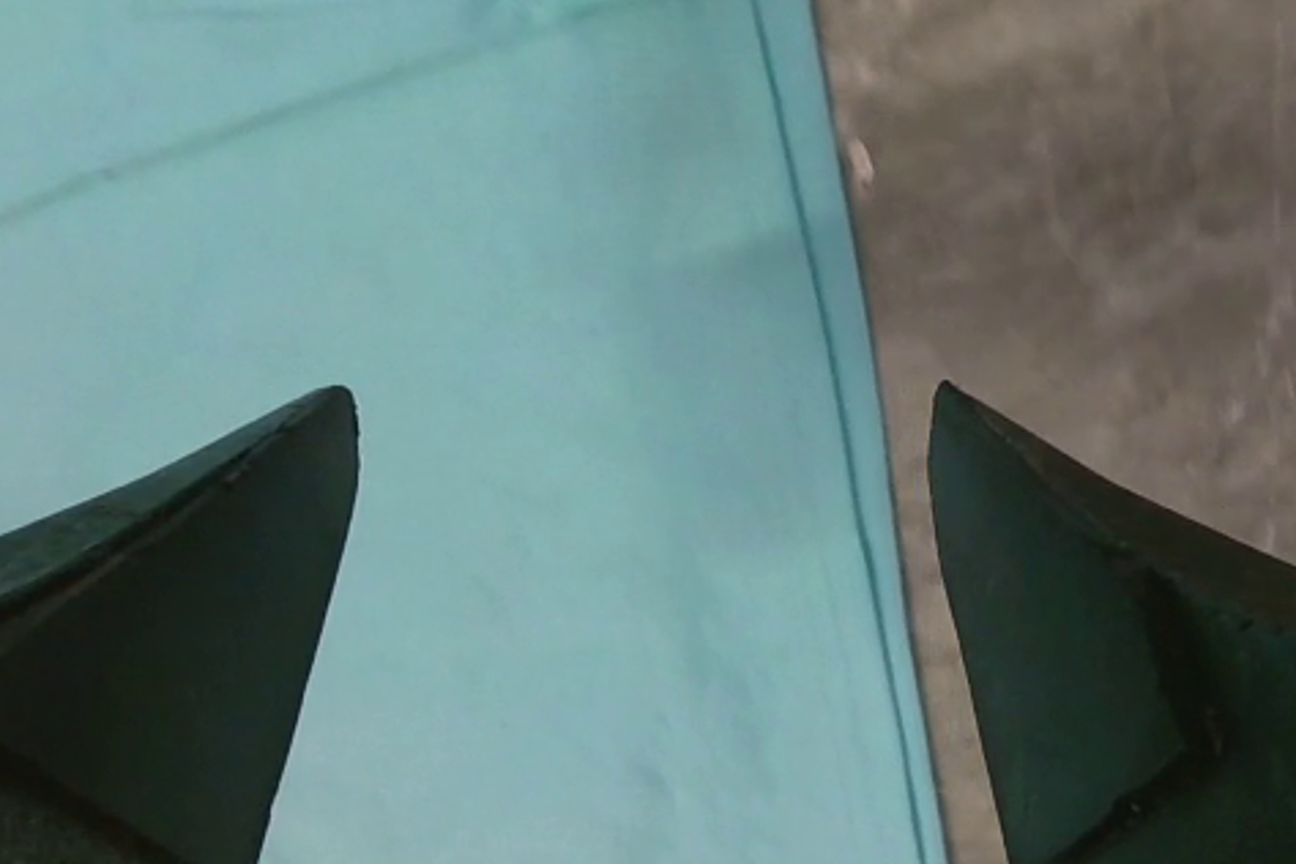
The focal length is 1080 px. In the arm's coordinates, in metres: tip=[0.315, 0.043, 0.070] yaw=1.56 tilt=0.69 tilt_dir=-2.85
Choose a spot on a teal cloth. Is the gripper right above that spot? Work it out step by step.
Teal cloth: at (285, 15)
Going straight down, the gripper lands at: (726, 313)
Error right in the image ~ -0.089 m
Error up in the image ~ 0.056 m
Image right, in the arm's axes = (cos(yaw), sin(yaw)) = (cos(1.56), sin(1.56)) = (0.011, 1.000)
Image up, in the arm's axes = (-sin(yaw), cos(yaw)) = (-1.000, 0.011)
Move = error right * image right + error up * image up = -0.089 * (0.011, 1.000) + 0.056 * (-1.000, 0.011) = (-0.057, -0.088) m
New position = tip + move = (0.315, 0.043) + (-0.057, -0.088) = (0.258, -0.045) m
Length of the move = sqrt((-0.057)**2 + (-0.088)**2) = 0.105 m
Lined up (within 0.02 m)? 0.105 >= 0.02, so no
